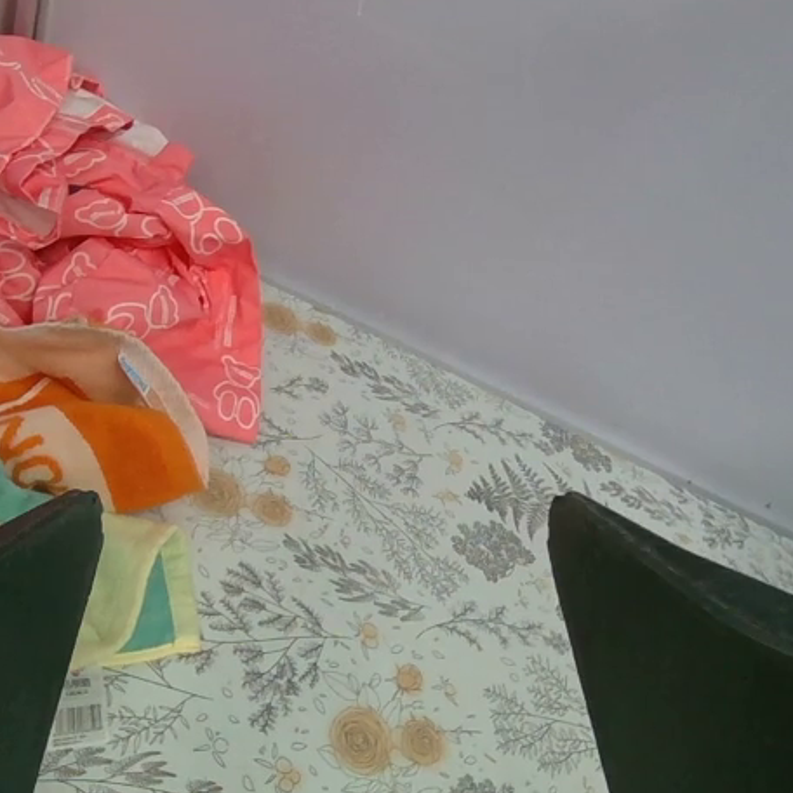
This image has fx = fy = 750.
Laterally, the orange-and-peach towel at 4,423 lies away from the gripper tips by 17.8 cm left.
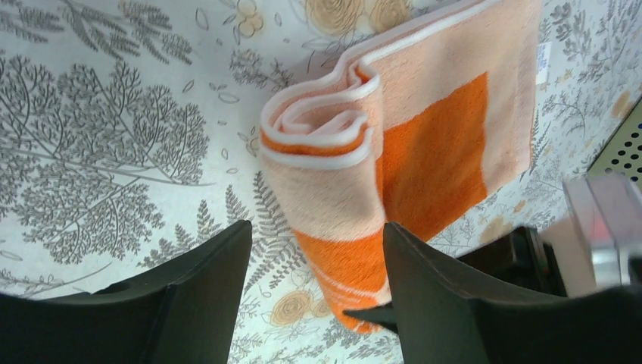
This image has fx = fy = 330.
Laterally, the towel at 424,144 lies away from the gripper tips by 7.7 cm right.
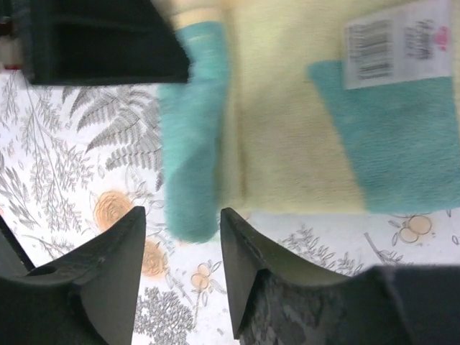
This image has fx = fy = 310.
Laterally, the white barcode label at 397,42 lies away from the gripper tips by 9.6 cm right.
